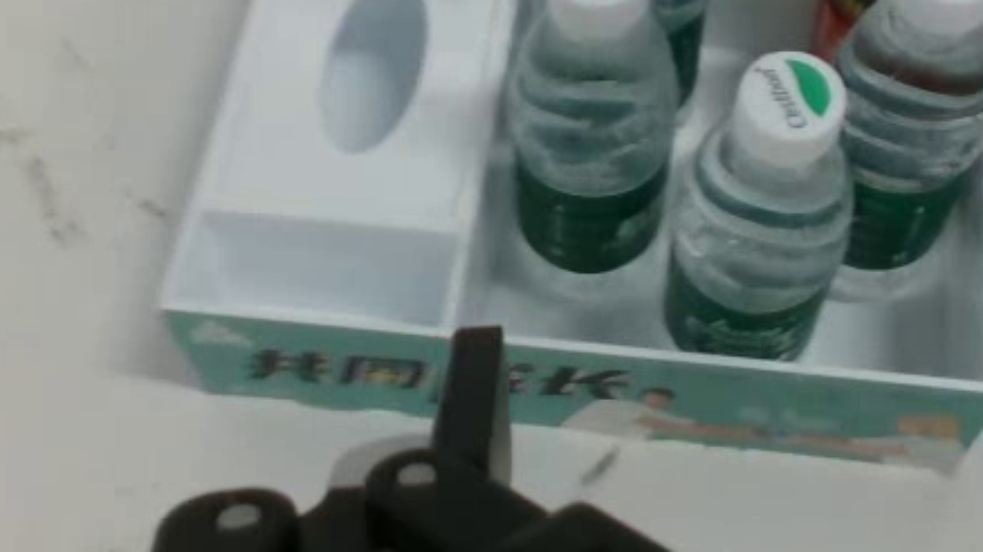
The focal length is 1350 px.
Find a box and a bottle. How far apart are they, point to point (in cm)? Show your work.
Box: at (348, 227), depth ≈ 50.2 cm
Bottle: at (764, 212), depth ≈ 42.1 cm
Gap across the image ≈ 14.3 cm
Depth gap = 50.2 − 42.1 = 8.1 cm
Total distance = √(gap across the image² + depth gap²) = √(14.3² + 8.1²) = 16.4 cm
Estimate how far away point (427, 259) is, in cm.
51.3
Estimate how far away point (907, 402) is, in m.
0.481
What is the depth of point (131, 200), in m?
0.597
